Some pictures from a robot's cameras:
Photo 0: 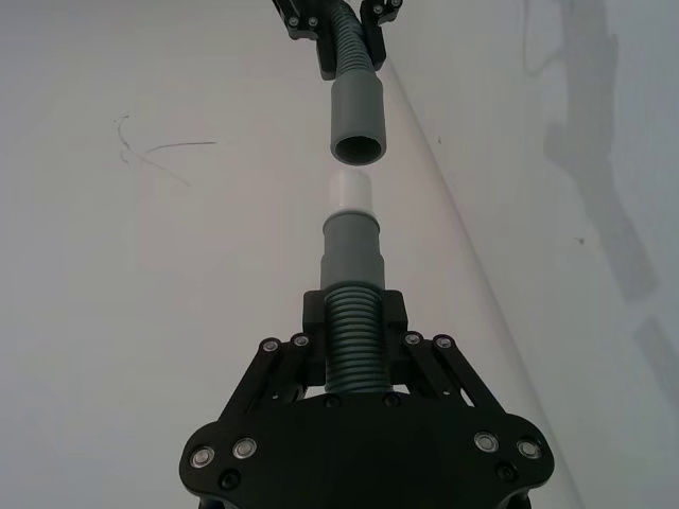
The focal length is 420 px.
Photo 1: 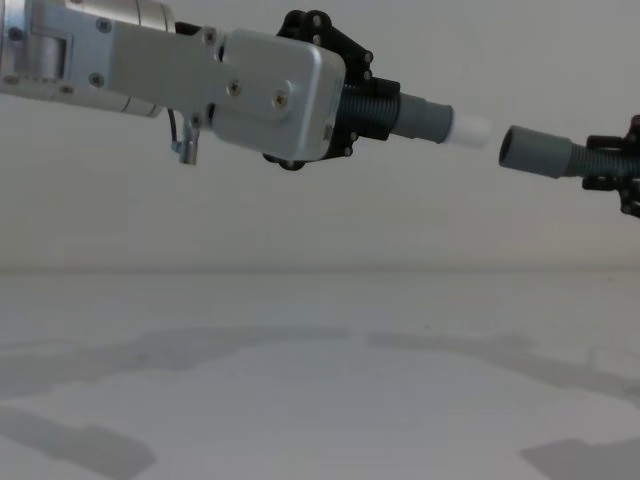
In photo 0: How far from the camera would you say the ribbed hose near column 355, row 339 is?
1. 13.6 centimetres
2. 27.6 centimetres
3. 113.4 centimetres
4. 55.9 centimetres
1
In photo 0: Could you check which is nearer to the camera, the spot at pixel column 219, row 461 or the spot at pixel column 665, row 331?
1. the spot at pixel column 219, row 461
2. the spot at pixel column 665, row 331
1
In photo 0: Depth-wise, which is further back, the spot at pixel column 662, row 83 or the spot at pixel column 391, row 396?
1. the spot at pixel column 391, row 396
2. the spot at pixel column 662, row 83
2
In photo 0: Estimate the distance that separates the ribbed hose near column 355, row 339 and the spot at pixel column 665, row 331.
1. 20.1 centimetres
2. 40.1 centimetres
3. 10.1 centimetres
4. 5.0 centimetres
1
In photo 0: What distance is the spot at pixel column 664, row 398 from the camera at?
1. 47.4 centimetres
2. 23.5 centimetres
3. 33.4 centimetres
2
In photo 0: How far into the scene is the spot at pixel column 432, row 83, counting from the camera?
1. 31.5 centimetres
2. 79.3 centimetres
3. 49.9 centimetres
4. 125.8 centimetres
3
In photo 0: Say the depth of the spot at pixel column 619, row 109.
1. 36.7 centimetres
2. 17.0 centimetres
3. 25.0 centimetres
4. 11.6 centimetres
3
